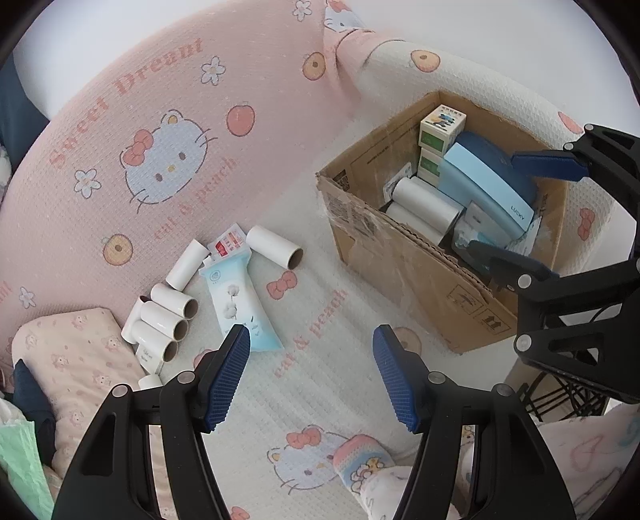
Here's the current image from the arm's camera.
Depth reading at the point at <354, 110>?
=> Approximately 0.478m.
How much distance separates the camera from the point at <469, 149>?
=> It's 0.300m away.
how far between the point at <354, 110> and the point at <248, 180>
=> It's about 0.291m.
As seen in the photo, which lies farther from the camera: the point at <248, 180> or the point at <360, 474>?
=> The point at <248, 180> is further away.
In this image, which is closer: the point at <474, 104> or the point at <172, 231>?
=> The point at <474, 104> is in front.
How far apart, point to point, are the point at <339, 399> and the point at <172, 231>?
=> About 0.435m, straight-line.
Find the distance between the point at <339, 399> and the camera.
=> Approximately 0.327m.
